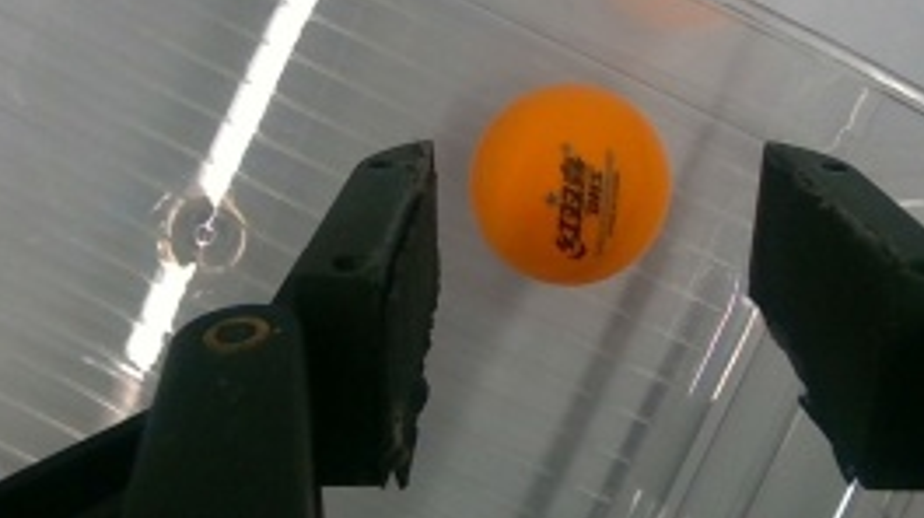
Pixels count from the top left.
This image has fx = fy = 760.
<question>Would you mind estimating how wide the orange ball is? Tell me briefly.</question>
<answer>36 millimeters or so.</answer>
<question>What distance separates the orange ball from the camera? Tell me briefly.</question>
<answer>Approximately 134 millimeters.</answer>
